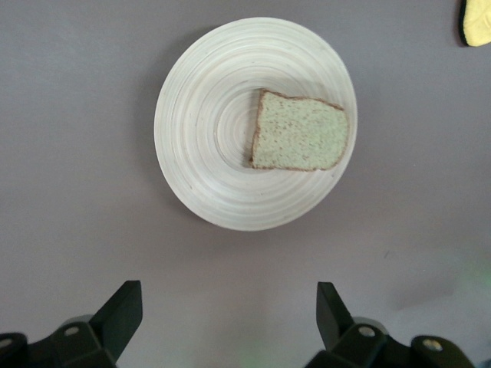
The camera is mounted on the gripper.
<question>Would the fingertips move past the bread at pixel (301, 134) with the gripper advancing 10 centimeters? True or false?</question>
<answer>false</answer>
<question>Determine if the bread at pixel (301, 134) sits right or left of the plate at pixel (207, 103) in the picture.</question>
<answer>right</answer>
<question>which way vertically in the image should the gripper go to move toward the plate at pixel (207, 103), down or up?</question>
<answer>up</answer>
